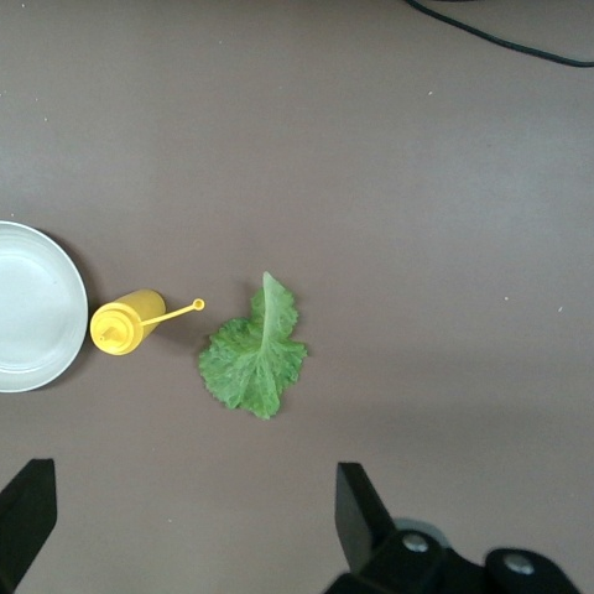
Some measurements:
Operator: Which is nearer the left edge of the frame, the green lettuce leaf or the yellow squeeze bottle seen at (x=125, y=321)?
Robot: the yellow squeeze bottle
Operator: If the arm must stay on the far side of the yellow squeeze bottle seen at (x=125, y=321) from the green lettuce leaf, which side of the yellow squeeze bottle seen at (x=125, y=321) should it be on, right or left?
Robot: left
